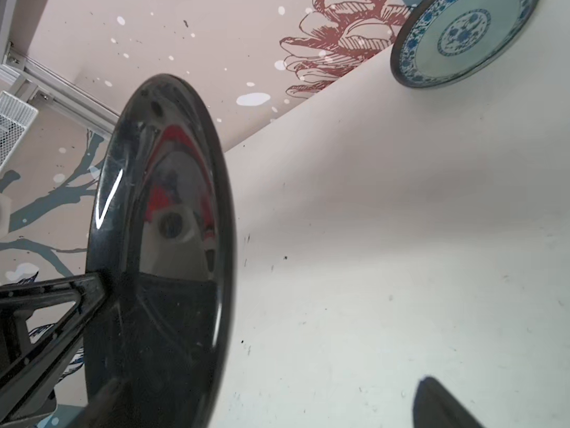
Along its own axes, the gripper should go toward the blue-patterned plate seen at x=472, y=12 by 215 millimeters to the right and 78 millimeters up.
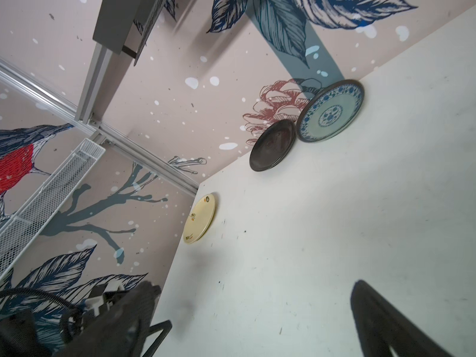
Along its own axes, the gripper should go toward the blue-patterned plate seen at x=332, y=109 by 174 millimeters to the right and 12 millimeters up.
